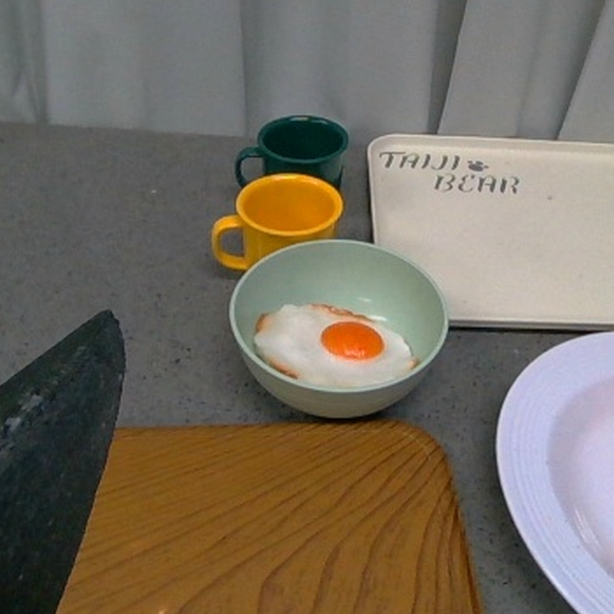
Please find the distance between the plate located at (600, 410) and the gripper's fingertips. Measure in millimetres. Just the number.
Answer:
375
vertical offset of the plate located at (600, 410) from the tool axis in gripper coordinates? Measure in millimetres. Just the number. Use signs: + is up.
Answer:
-255
